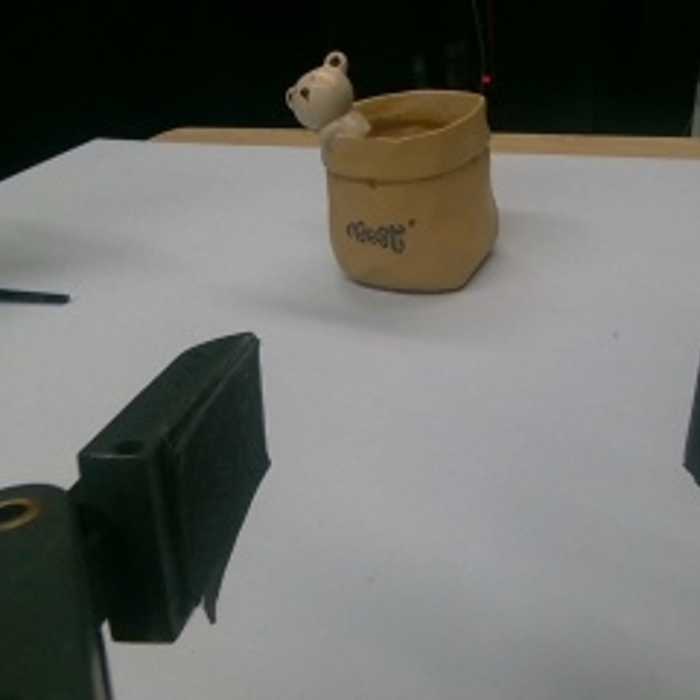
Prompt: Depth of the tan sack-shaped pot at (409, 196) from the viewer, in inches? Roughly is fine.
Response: 11 inches

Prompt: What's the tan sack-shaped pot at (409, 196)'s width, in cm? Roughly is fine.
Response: 8 centimeters

